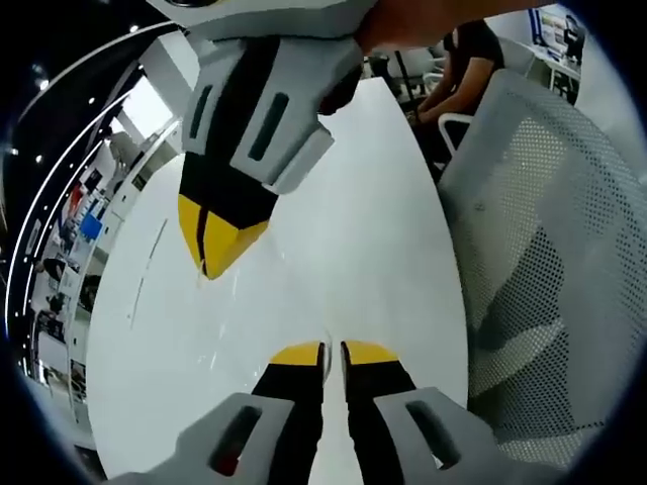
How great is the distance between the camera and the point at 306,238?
255 mm

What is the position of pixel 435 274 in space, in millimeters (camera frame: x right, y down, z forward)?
(101, 29, 186)

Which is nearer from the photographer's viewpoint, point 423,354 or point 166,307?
point 423,354

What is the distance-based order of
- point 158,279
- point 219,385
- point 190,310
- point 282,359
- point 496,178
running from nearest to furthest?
point 282,359
point 496,178
point 219,385
point 190,310
point 158,279

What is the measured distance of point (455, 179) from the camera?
8.20 inches

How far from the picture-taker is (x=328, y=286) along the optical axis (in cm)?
21.5

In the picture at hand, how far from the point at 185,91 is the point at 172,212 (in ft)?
13.94

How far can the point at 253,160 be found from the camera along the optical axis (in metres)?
0.07

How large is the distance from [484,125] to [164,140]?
3.43m

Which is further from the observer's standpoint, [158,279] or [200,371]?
[158,279]

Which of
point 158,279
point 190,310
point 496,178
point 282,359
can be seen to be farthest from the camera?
point 158,279

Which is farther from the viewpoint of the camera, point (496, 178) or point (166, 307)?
point (166, 307)

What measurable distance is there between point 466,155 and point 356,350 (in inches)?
8.52

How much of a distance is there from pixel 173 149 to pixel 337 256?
3.34 metres

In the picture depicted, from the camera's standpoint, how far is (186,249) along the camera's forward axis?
33.3cm

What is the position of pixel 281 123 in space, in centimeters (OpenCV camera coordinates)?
(-1.7, -4.3, 6.7)

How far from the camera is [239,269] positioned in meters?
0.27

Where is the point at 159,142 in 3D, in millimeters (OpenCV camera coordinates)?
(-2467, -1463, 2099)

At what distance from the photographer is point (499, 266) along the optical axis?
14.7 centimetres

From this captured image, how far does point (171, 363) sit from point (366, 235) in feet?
1.10

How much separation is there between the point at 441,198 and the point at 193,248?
0.26 m

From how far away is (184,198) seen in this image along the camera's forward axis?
9.2 cm

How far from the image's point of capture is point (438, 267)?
0.19m
